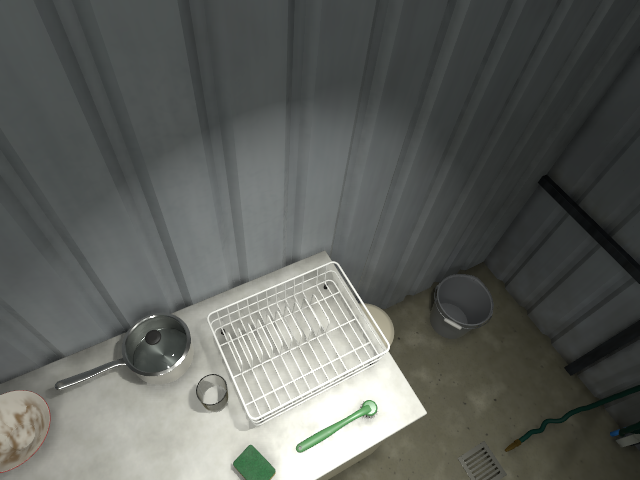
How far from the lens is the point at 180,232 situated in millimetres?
1108

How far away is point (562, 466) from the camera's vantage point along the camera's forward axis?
2.073m

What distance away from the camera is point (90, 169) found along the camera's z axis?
2.757ft

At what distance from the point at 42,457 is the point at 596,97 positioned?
209.1cm

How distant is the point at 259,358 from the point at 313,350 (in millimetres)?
158

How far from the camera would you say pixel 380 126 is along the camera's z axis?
46.07 inches

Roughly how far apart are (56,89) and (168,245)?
0.504m

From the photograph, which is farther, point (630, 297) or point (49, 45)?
point (630, 297)

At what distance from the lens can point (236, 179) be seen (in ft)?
3.488

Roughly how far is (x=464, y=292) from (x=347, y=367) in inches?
49.55

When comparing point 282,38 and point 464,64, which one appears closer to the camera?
point 282,38

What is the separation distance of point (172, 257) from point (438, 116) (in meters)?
0.818

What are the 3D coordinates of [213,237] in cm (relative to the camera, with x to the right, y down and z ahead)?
(-27.9, -0.7, 119.0)

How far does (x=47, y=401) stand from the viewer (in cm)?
121.4

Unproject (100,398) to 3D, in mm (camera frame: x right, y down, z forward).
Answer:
(-594, 429, 1229)

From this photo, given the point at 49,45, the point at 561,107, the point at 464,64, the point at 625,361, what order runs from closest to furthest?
the point at 49,45
the point at 464,64
the point at 561,107
the point at 625,361

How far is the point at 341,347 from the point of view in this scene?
4.477 feet

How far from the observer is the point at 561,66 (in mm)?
1415

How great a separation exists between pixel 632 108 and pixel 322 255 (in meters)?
1.221

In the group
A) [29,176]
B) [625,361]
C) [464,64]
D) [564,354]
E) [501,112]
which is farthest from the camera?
[564,354]

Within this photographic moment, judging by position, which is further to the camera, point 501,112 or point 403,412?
point 501,112

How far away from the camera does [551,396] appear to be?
7.387ft

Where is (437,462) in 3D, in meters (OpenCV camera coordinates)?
(0.528, 0.999, 2.040)
